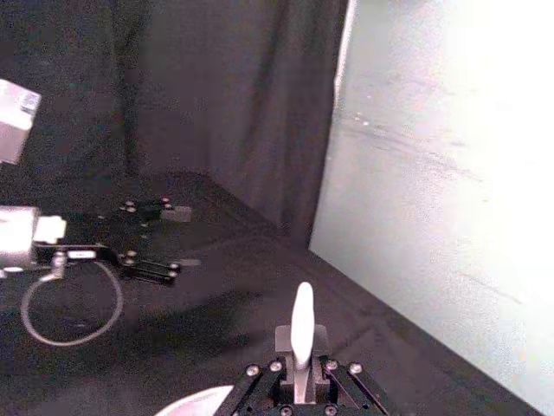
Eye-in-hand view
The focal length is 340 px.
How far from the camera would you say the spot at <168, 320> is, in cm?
That's 41.2 centimeters.
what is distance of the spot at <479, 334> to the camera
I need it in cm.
Close to 70.0 centimeters.
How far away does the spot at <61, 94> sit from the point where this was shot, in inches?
Close to 25.7 inches.
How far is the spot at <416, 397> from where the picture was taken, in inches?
14.2 inches, roughly.
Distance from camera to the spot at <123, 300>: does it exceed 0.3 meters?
Yes.
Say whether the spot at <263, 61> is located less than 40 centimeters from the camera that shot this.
No.
